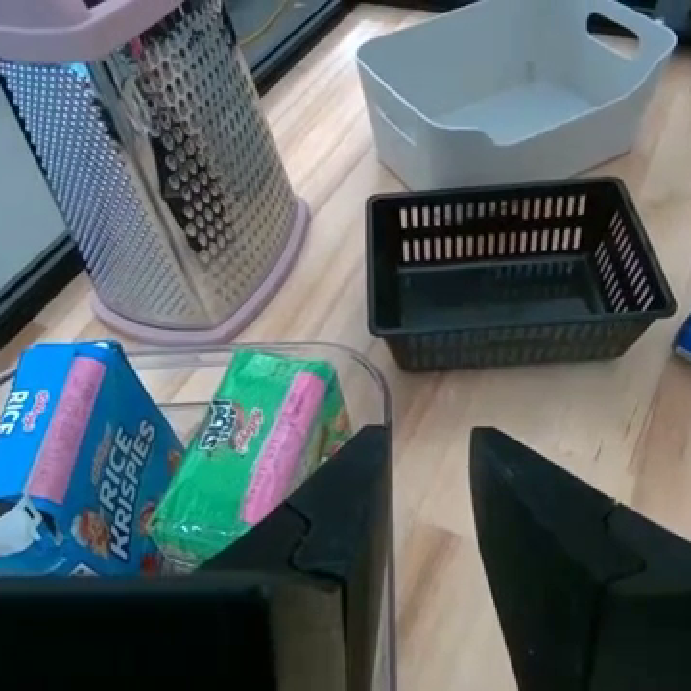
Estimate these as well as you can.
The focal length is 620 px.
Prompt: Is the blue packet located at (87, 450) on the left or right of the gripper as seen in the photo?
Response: left

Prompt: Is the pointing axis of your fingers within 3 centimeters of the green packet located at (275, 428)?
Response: Nope

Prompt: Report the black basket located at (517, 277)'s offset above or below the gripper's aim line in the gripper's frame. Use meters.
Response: down 0.037

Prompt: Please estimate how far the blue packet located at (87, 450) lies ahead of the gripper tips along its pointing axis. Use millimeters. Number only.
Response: 89

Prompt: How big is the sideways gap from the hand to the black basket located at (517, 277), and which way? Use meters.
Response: right 0.081

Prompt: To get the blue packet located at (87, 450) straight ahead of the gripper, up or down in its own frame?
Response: down

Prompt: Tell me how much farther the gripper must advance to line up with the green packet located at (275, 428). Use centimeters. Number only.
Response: 8.3

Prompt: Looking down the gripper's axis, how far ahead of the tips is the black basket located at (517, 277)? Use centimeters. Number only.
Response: 29.8

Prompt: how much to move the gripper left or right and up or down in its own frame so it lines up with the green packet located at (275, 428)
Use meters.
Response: left 0.043 / down 0.037

